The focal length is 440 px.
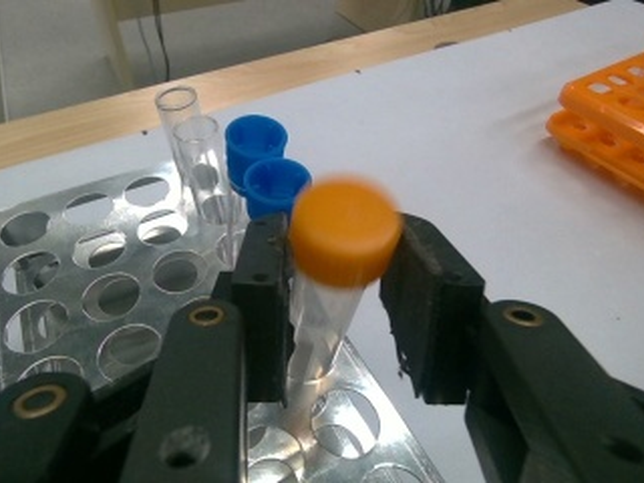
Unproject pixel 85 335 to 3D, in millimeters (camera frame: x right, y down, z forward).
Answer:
(-72, 29, 128)

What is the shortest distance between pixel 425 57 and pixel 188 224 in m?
0.35

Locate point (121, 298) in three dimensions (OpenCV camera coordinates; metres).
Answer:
(-0.066, 0.019, 0.138)

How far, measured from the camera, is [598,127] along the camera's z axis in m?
0.31

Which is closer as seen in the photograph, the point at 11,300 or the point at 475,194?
the point at 11,300

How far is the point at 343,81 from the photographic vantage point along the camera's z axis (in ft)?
1.28

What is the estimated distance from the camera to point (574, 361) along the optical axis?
6.5 cm

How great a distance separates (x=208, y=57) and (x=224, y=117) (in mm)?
1705

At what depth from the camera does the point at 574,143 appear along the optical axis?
316 millimetres

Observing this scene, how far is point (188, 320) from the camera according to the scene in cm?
7.0

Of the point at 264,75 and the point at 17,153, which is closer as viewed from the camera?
the point at 17,153

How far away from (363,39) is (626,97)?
289 mm

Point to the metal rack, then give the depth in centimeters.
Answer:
(81, 292), 13.8 centimeters

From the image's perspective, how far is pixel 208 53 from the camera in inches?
73.91

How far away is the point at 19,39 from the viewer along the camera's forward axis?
1.96 metres

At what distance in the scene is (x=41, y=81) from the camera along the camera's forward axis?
1696mm

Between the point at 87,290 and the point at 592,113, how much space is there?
31.3cm

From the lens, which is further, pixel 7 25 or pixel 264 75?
pixel 7 25
